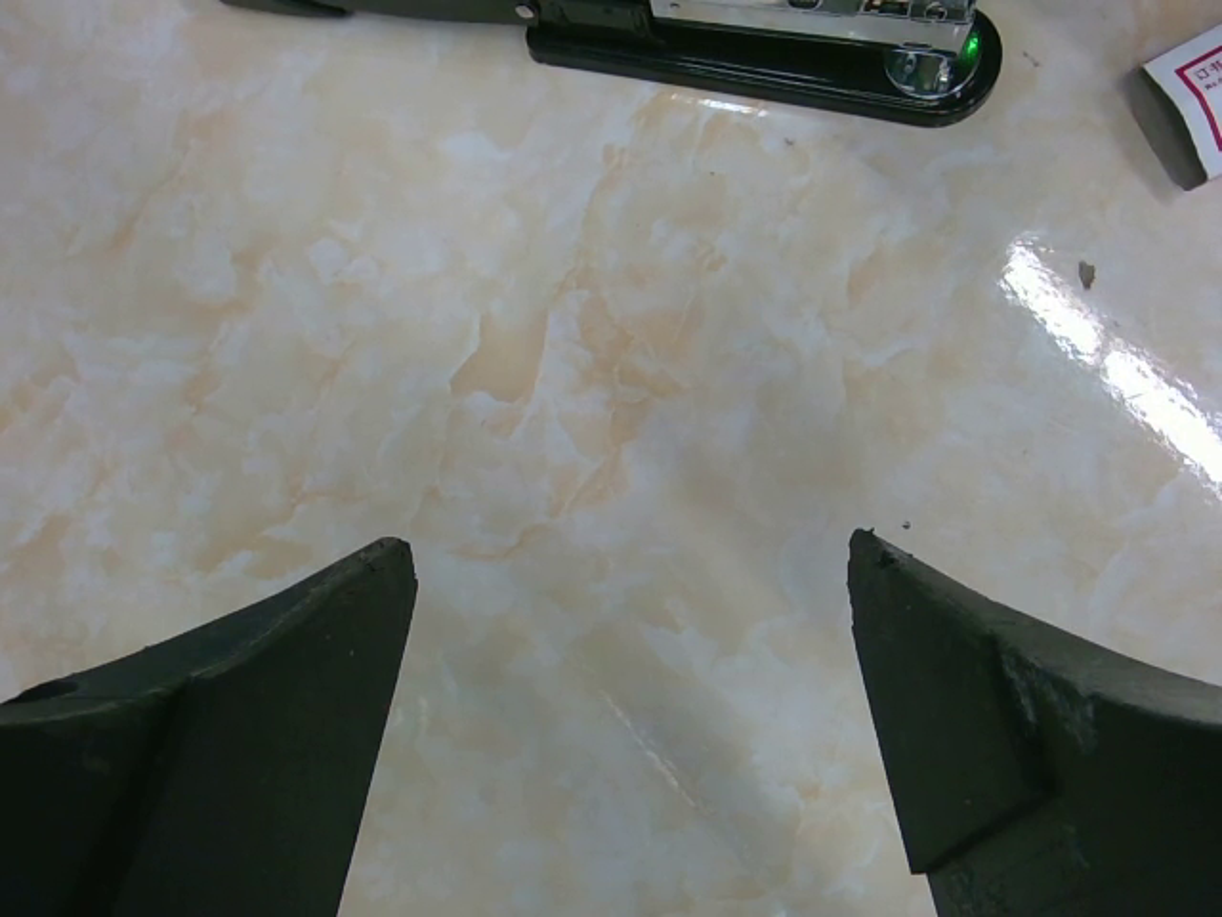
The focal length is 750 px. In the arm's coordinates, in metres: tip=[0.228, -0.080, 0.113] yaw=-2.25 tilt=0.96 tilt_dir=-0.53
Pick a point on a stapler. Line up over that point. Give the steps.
Stapler: at (909, 62)
Going straight down, the gripper lands at: (693, 541)
Gap right in the picture: about 0.070 m
Gap up in the picture: about 0.145 m
Picture right, in the arm's axes = (cos(yaw), sin(yaw)) = (cos(-2.25), sin(-2.25)) = (-0.628, -0.778)
Picture up, in the arm's axes = (-sin(yaw), cos(yaw)) = (0.778, -0.628)
Move = gap right * picture right + gap up * picture up = 0.070 * (-0.628, -0.778) + 0.145 * (0.778, -0.628) = (0.069, -0.146) m
New position = tip + move = (0.228, -0.080) + (0.069, -0.146) = (0.297, -0.226) m
Length of the move = sqrt(0.069^2 + (-0.146)^2) = 0.161 m
Lined up to begin with (within 0.02 m)? 0.161 >= 0.02, so no
